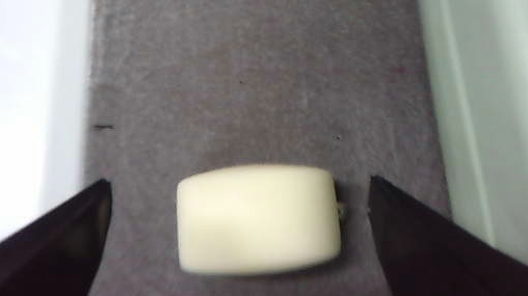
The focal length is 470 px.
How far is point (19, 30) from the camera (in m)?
0.227
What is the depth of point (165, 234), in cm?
19.7
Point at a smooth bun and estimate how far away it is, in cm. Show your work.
Pixel: (258, 219)
Opposite edges: (177, 220), (340, 220)
Size in the image = 340 - 177 = 163 px
Physical size ≈ 6.1 cm
Distance from the camera = focal length × physical size / size in the image = 470 × 6.1 / 163 = 17.6 cm
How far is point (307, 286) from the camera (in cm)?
19.1
